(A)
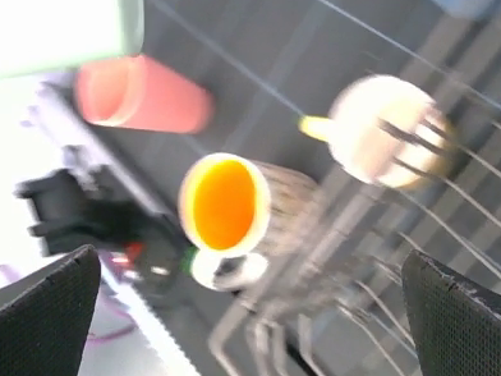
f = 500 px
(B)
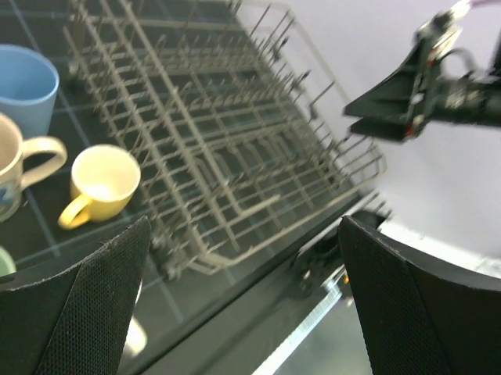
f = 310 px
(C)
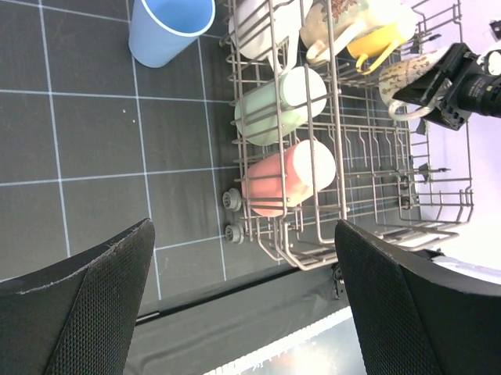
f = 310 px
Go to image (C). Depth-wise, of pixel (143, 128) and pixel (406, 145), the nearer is pixel (143, 128).
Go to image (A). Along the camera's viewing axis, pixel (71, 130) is 74 centimetres out.
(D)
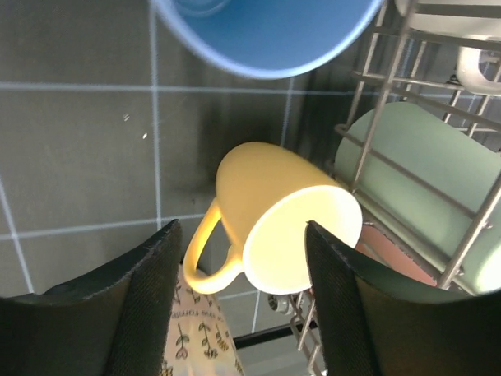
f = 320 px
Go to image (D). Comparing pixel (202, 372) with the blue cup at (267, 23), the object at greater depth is pixel (202, 372).
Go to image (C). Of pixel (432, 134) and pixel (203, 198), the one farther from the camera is pixel (432, 134).
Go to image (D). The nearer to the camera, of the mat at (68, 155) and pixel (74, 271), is the mat at (68, 155).
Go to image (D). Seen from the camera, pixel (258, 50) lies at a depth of 13 centimetres.
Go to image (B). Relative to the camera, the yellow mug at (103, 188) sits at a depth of 45 centimetres.
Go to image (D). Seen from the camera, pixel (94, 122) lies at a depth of 22 centimetres.
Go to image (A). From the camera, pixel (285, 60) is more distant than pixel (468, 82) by 11 centimetres.
